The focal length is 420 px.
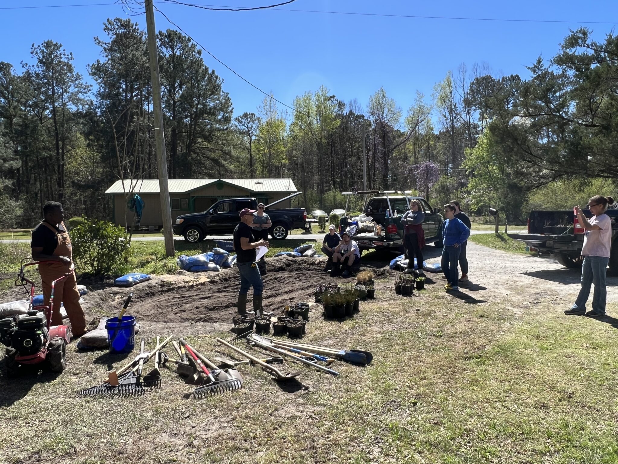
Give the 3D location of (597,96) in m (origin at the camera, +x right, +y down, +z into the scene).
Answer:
(7.29, -3.42, 10.66)

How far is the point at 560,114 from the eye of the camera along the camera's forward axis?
11391mm

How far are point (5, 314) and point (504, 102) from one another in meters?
12.6

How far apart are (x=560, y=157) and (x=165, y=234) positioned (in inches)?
450

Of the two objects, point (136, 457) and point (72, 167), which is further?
point (72, 167)

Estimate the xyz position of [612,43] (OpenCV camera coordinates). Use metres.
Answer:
(7.47, -4.64, 10.38)

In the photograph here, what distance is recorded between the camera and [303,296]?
26.6 ft

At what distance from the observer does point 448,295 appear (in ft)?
26.1

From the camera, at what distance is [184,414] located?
363 cm

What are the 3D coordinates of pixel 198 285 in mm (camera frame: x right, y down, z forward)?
(-2483, 1213, 9492)

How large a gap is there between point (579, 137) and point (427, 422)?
10235 millimetres

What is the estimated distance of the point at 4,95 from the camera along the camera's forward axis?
121 feet

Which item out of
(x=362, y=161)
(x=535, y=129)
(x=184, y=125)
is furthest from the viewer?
(x=362, y=161)

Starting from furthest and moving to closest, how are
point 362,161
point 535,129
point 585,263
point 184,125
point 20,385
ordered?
point 362,161 > point 184,125 > point 535,129 > point 585,263 > point 20,385

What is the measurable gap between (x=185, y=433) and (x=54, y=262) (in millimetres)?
3307

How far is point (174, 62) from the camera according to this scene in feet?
120

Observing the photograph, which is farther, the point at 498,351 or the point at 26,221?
the point at 26,221

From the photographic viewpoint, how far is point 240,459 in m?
3.00

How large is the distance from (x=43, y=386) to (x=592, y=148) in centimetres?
1200

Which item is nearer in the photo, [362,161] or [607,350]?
[607,350]

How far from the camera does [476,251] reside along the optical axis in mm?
14195

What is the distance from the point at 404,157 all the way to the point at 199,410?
4688 cm

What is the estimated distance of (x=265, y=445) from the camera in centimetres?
316
